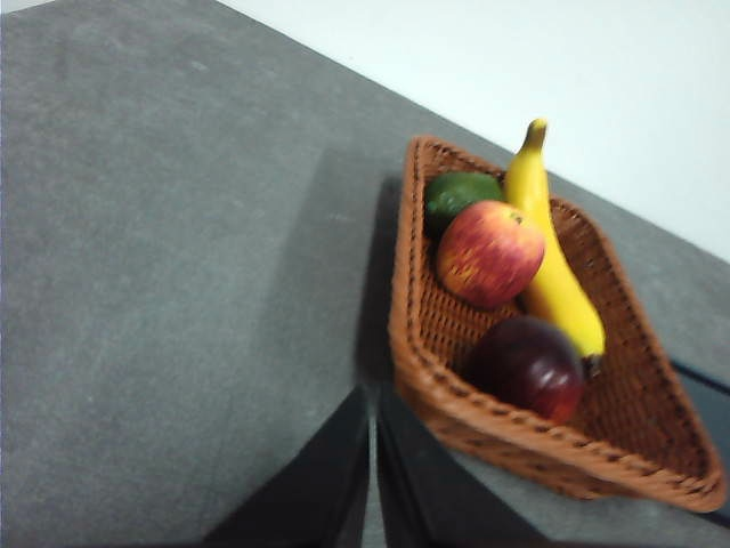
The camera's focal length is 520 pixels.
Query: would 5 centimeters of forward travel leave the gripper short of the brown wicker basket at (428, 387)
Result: Yes.
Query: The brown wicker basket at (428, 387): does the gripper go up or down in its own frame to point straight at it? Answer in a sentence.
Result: In the gripper frame, pointing straight at the brown wicker basket at (428, 387) requires the gripper to move down.
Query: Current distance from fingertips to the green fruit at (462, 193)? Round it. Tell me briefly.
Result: approx 30 centimeters
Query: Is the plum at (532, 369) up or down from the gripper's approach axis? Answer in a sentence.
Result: For pointing at the plum at (532, 369), the required vertical shift in the tool frame is down.
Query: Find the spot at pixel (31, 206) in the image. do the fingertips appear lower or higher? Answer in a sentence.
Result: The fingertips are lower in the image.
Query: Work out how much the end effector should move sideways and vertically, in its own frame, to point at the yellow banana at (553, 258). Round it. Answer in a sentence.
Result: To center the yellow banana at (553, 258) on the tool axis, the gripper moves 14 centimeters right and 6 centimeters down.
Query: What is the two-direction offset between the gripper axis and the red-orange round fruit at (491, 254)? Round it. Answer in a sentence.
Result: Move the gripper 8 centimeters right and 4 centimeters down.
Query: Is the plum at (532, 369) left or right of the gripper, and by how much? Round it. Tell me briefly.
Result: Roughly 8 centimeters right for the plum at (532, 369).
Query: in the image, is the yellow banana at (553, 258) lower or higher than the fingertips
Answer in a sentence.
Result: The yellow banana at (553, 258) is higher in the image.
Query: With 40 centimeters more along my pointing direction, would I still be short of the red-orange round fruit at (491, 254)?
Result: No.
